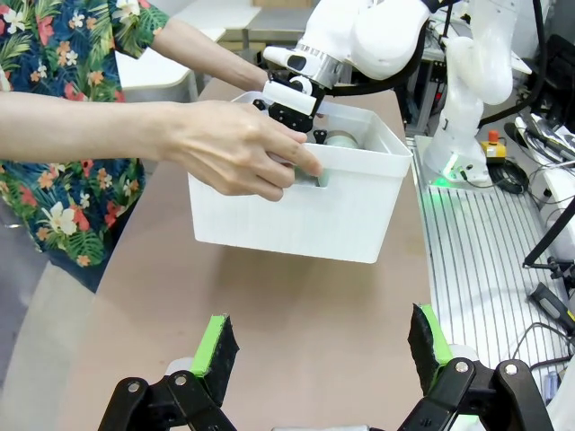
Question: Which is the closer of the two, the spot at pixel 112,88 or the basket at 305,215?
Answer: the basket at 305,215

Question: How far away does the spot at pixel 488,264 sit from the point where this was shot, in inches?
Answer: Roughly 29 in from the viewpoint.

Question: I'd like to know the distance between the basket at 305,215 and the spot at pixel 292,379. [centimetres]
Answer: 25 cm

